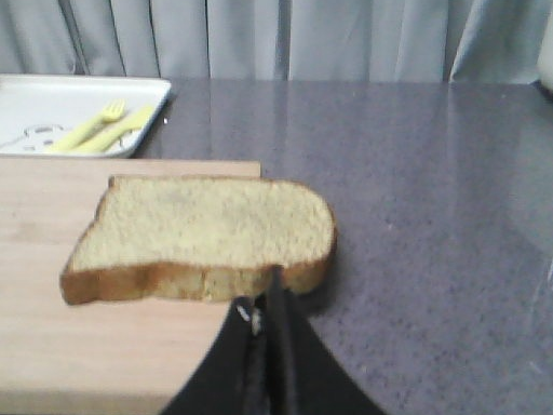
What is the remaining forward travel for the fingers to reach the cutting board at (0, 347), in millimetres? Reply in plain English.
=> The approach-axis offset between the TCP and the cutting board at (0, 347) is 98 mm.
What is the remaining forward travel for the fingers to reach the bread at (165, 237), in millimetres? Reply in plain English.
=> The approach-axis offset between the TCP and the bread at (165, 237) is 163 mm.
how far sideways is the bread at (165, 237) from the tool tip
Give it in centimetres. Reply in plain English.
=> The lateral move that lines the hand up with the bread at (165, 237) is 5.3 cm left.
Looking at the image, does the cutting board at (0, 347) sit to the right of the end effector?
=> No.
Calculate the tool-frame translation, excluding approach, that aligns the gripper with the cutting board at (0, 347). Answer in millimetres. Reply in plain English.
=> In the gripper frame, pointing the fingers straight at the cutting board at (0, 347) calls for a shift of 115 mm left and 77 mm down.
